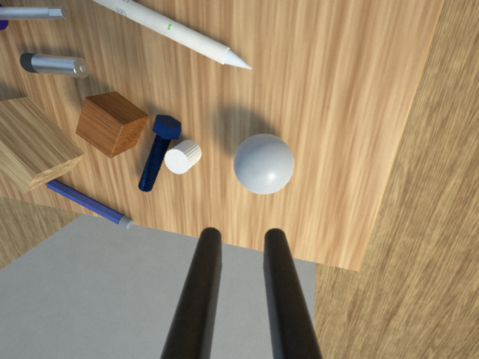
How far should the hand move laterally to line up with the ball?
right: 1.2cm
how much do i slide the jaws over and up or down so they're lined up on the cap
left: 4.3cm / up: 2.0cm
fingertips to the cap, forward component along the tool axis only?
8.7cm
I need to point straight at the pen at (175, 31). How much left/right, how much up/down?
left: 4.2cm / up: 9.8cm
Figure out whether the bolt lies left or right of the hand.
left
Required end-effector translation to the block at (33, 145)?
left: 16.7cm / up: 2.3cm / forward: 11.1cm
